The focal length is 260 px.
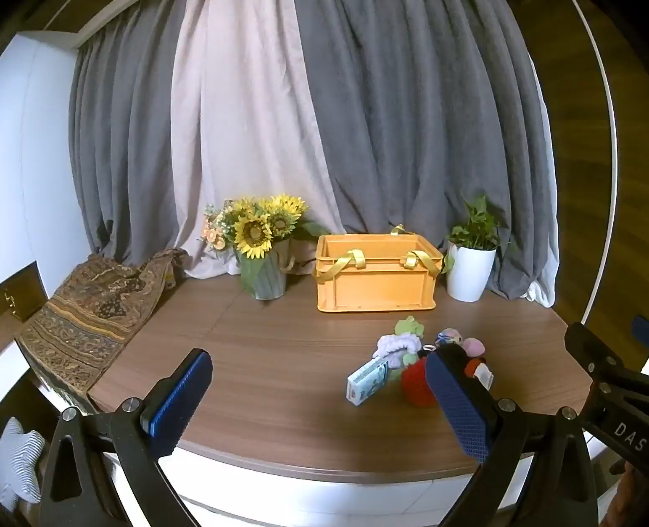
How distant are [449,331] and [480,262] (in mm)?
230

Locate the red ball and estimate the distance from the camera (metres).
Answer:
(416,384), 0.336 metres

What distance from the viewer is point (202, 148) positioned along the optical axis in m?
0.670

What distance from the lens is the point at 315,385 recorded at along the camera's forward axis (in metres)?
0.401

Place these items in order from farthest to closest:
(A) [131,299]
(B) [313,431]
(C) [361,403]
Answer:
(A) [131,299], (C) [361,403], (B) [313,431]

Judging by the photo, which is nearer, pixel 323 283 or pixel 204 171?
pixel 323 283

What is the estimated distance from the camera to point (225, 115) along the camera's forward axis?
61.7 centimetres

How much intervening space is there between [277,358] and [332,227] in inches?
16.96

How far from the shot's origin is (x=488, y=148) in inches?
21.22

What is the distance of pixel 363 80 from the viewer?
0.563 m

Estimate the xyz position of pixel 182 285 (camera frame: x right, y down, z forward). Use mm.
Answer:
(-477, 70, 776)

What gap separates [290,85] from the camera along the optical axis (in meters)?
0.583

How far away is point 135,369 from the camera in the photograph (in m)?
0.405

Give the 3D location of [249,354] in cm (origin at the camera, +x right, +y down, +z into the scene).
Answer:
(-14.9, 18.1, 47.6)

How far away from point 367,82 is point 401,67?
123mm

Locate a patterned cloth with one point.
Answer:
(82, 319)

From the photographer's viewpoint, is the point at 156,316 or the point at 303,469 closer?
the point at 303,469

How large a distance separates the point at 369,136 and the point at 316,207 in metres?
0.255

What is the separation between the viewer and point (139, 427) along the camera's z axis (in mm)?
49
